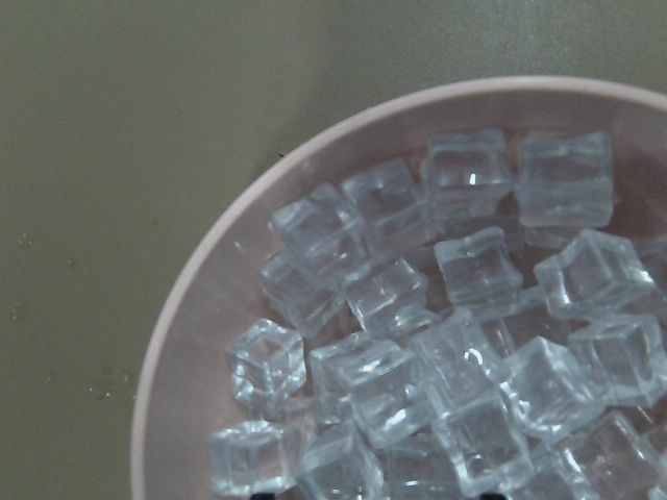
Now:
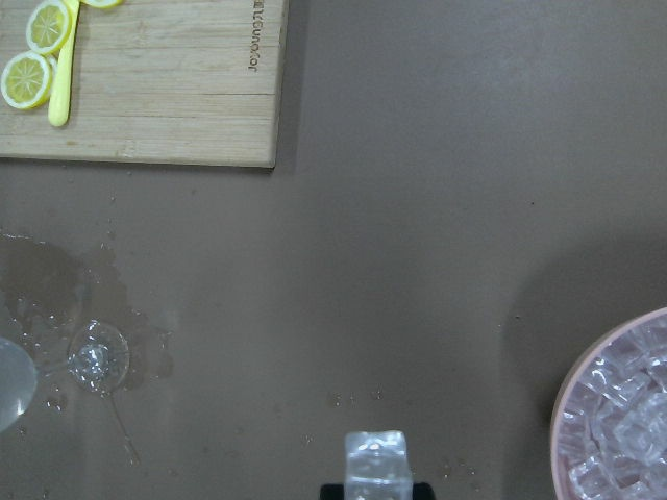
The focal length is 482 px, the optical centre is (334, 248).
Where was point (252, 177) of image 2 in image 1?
out of view
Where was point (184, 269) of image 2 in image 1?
out of view
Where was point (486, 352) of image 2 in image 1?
[215, 204]
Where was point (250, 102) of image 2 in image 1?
out of view
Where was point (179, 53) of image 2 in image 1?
out of view
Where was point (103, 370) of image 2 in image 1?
out of view
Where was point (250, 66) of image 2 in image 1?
out of view
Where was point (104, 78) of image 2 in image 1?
out of view
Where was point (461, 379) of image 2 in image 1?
[164, 241]
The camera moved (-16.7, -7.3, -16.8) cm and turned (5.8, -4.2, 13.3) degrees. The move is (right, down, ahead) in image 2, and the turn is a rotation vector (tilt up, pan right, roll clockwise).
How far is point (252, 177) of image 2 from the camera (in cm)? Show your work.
In image 1: out of view, so can't triangulate
Depth by eye ~ 45.5 cm
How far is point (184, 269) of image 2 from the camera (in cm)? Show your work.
In image 1: out of view, so can't triangulate
Depth by eye ~ 46.3 cm
